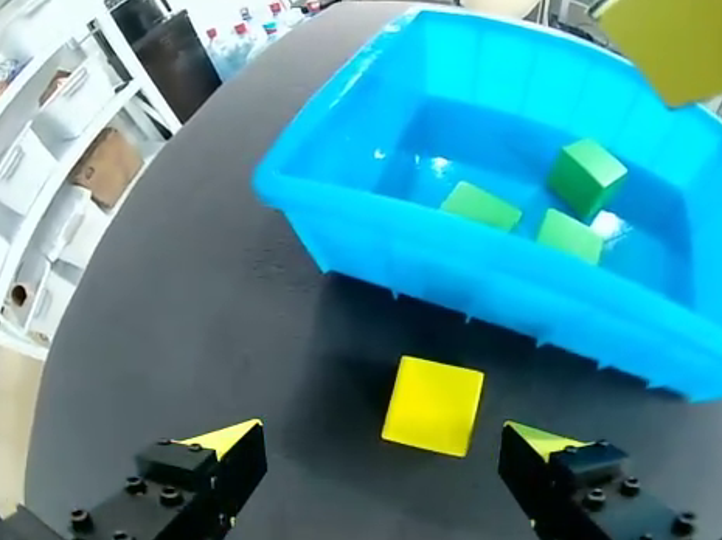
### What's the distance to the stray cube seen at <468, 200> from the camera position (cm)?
About 12.6 cm.

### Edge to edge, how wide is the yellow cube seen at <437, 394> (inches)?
About 1.1 in.

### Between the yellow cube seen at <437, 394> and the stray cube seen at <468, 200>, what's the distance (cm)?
About 7.8 cm.

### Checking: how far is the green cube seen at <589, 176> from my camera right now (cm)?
About 12.6 cm.

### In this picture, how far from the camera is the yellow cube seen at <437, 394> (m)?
About 0.107 m.

